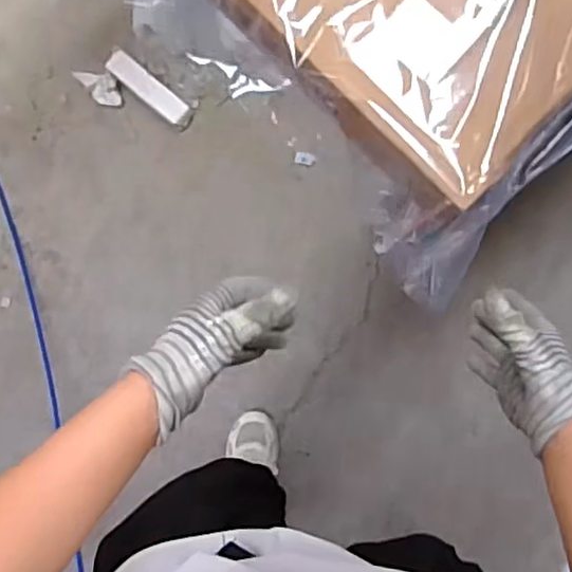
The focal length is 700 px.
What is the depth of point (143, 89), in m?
1.43
